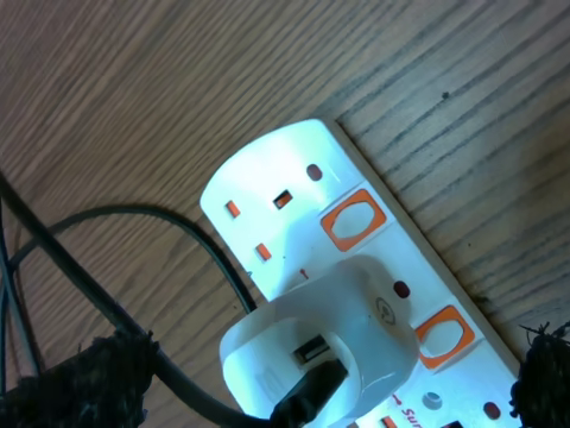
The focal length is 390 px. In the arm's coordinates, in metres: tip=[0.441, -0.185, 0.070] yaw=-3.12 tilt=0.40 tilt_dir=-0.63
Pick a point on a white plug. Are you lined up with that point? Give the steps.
White plug: pixel (322, 333)
Going straight down, the gripper lands at: (363, 315)
Gap right in the image ~ -0.012 m
Gap up in the image ~ -0.007 m
Image right, in the arm's axes = (cos(yaw), sin(yaw)) = (cos(-3.12), sin(-3.12)) = (-1.000, -0.022)
Image up, in the arm's axes = (-sin(yaw), cos(yaw)) = (0.022, -1.000)
Move = gap right * image right + gap up * image up = -0.012 * (-1.000, -0.022) + (-0.007) * (0.022, -1.000) = (0.012, 0.007) m
New position = tip + move = (0.441, -0.185) + (0.012, 0.007) = (0.453, -0.178) m
Length of the move = sqrt(0.012**2 + 0.007**2) = 0.014 m
Lined up (within 0.02 m)? 0.014 < 0.02, so yes
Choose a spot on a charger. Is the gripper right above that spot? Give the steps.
Charger: pixel (311, 390)
Going straight down, the gripper lands at: (363, 315)
Gap right in the image ~ -0.010 m
Gap up in the image ~ -0.017 m
Image right, in the arm's axes = (cos(yaw), sin(yaw)) = (cos(-3.12), sin(-3.12)) = (-1.000, -0.022)
Image up, in the arm's axes = (-sin(yaw), cos(yaw)) = (0.022, -1.000)
Move = gap right * image right + gap up * image up = -0.010 * (-1.000, -0.022) + (-0.017) * (0.022, -1.000) = (0.010, 0.017) m
New position = tip + move = (0.441, -0.185) + (0.010, 0.017) = (0.451, -0.168) m
Length of the move = sqrt(0.010**2 + 0.017**2) = 0.01972 m
Lined up (within 0.02 m)? 0.01972 < 0.02, so yes
